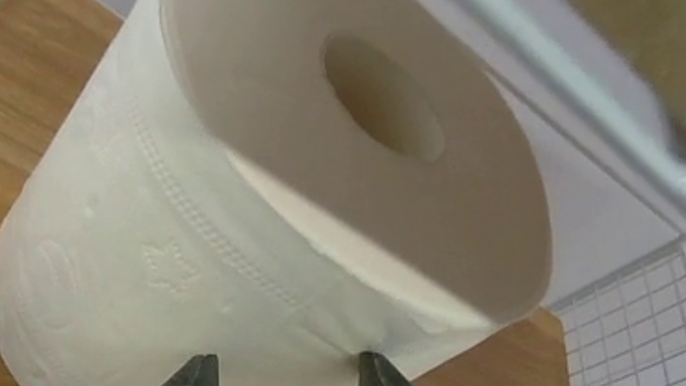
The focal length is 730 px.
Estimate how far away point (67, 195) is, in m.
0.16
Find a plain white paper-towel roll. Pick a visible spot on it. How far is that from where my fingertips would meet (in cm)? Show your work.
Where the fingertips would meet: pixel (286, 371), depth ≈ 14.9 cm
Plain white paper-towel roll: pixel (269, 51), depth ≈ 13.8 cm
Ahead = object depth - fingertip depth = 13.8 - 14.9 = -1.1 cm
Right of the fingertips ≈ -0.3 cm
Down from the fingertips ≈ -6.2 cm
Straight-line distance = √(ahead² + right² + down²) = √((-1.1)² + (-0.3)² + (-6.2)²) = 6.3 cm
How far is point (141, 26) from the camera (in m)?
0.13
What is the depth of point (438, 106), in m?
0.16
